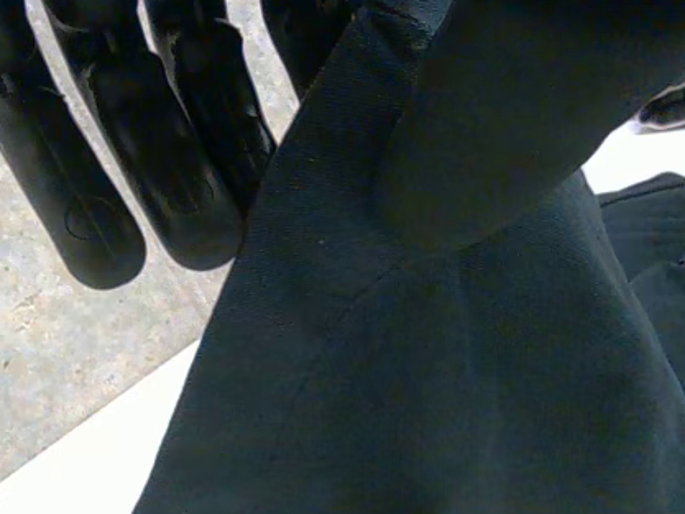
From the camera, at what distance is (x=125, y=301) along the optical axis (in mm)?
679

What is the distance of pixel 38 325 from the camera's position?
2.068 ft

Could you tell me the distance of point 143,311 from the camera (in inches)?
27.22

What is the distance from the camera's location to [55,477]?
584 mm

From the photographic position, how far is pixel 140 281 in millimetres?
686

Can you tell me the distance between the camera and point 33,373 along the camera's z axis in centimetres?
63.1

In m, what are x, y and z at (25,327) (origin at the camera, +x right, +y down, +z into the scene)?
(-0.322, 0.072, 0.623)

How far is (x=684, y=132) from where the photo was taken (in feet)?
2.08

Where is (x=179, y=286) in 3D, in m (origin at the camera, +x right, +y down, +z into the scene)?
(-0.183, 0.033, 0.712)

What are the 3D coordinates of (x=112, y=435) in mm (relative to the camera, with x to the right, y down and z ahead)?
(-226, 176, 609)

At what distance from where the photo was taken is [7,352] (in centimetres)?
61.5

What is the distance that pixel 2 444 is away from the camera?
24.35 inches
